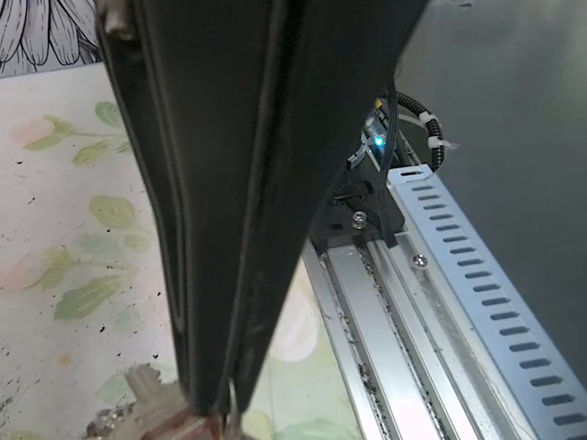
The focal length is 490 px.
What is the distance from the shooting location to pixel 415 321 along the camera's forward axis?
0.33 m

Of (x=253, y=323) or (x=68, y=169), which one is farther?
(x=68, y=169)

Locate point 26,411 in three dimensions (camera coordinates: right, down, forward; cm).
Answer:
(-16.0, 10.7, 26.9)

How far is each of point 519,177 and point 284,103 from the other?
407 mm

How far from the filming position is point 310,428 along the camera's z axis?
0.28m

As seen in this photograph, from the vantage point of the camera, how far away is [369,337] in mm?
322

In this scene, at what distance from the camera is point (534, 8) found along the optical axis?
65.0 centimetres

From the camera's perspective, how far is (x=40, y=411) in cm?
27.0

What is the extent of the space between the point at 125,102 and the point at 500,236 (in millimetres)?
343

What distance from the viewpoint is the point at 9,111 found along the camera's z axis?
49.3 cm

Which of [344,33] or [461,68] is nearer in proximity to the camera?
[344,33]

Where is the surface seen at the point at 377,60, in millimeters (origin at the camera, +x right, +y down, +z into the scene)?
(10, -19, 66)

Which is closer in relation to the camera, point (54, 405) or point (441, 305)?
point (54, 405)

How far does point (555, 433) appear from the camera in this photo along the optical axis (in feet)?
0.92

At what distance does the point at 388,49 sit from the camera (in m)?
0.07

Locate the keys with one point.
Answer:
[146,436]

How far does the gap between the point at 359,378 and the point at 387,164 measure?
0.17 meters

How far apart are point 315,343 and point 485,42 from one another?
427 mm
